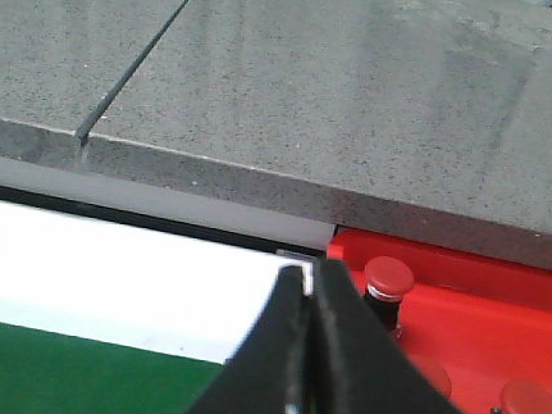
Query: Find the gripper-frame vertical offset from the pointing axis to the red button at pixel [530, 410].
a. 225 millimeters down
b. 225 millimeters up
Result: a.
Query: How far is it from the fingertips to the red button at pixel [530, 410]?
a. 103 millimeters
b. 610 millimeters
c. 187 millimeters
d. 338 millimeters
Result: d.
